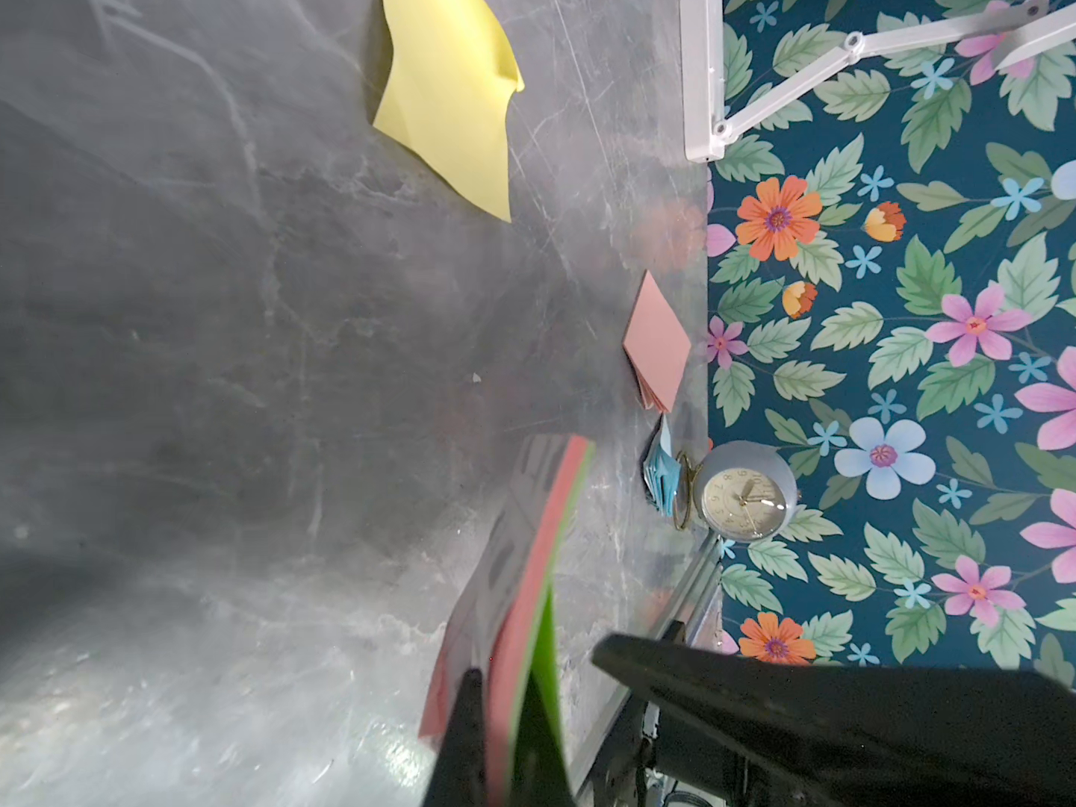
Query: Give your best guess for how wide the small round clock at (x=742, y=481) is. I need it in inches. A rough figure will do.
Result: 3
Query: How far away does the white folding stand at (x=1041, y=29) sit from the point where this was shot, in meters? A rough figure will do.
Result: 0.34
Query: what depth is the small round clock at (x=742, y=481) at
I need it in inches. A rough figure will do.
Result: 18
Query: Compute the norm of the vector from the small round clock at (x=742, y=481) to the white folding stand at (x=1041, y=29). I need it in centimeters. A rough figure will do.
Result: 36
